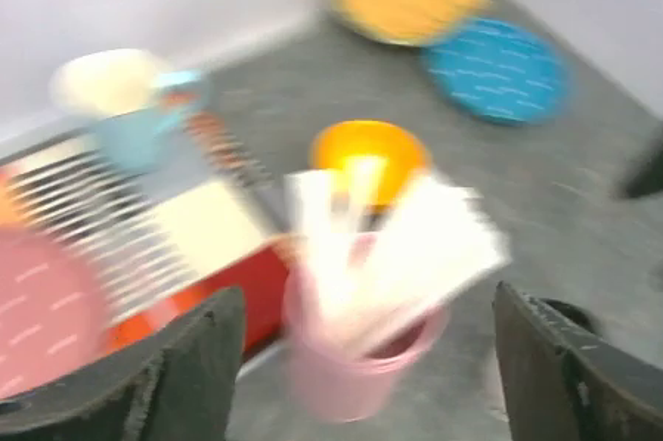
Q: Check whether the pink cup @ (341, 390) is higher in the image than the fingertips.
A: no
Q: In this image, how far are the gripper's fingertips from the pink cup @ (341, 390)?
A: 31.5 centimetres
